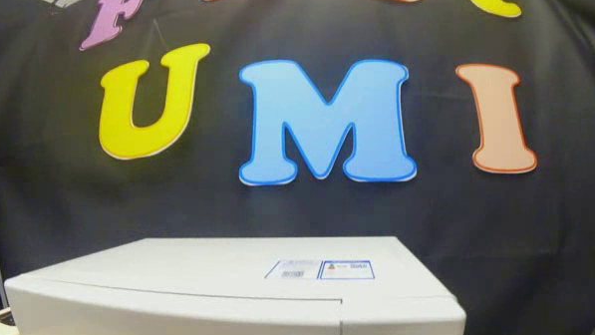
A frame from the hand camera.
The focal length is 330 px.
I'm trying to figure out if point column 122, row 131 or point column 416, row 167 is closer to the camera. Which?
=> Point column 416, row 167
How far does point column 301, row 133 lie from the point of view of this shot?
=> Roughly 64.6 cm
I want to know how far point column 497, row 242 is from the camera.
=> Roughly 52.6 cm
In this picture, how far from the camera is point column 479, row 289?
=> Roughly 50.4 cm
